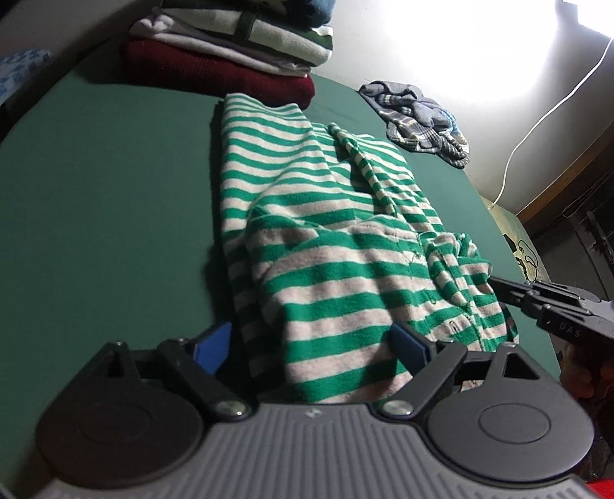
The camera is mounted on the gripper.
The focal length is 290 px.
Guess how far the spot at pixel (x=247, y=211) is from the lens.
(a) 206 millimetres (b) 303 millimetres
a
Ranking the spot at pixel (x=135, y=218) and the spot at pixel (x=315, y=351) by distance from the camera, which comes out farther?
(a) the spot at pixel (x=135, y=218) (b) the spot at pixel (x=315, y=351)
a
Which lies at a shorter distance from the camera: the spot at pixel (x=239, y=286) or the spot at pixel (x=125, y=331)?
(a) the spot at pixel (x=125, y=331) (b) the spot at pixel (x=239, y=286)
a
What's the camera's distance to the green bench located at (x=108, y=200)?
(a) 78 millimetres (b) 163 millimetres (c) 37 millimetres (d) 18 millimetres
b
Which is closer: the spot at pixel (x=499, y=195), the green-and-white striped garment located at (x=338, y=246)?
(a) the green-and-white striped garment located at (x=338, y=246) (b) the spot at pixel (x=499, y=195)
a
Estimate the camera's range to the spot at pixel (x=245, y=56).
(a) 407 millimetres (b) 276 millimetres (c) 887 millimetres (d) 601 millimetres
b
